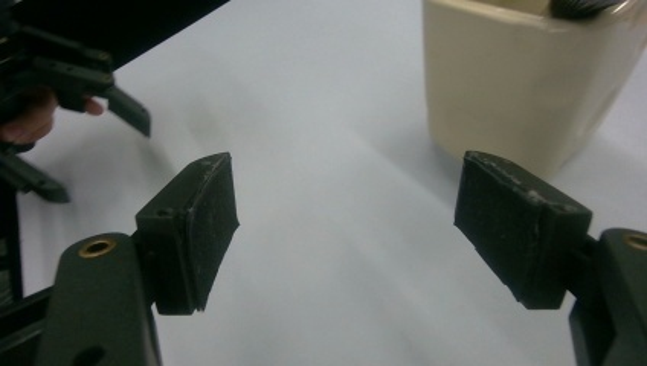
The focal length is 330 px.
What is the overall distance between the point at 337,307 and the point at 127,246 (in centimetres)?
14.1

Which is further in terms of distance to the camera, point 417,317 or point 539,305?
point 417,317

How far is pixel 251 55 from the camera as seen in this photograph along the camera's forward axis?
376 mm

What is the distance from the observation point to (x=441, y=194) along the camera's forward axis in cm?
21.1

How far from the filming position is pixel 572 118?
5.77 inches

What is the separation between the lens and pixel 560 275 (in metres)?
0.07

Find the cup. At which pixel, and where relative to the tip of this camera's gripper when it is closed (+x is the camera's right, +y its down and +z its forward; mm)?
[525, 78], offset (74, -49, 23)

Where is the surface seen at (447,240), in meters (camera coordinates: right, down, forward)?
(0.073, 0.033, 0.193)

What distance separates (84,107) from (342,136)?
0.662ft

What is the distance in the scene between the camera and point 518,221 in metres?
0.08

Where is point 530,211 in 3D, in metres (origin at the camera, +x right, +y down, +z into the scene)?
(0.046, 0.006, 0.074)

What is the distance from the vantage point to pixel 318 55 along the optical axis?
1.122ft

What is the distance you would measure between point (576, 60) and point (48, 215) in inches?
16.09

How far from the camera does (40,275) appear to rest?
26.9 centimetres

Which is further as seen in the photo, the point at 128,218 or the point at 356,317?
the point at 128,218

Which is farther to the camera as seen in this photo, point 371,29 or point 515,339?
point 371,29

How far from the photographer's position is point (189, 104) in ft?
1.16
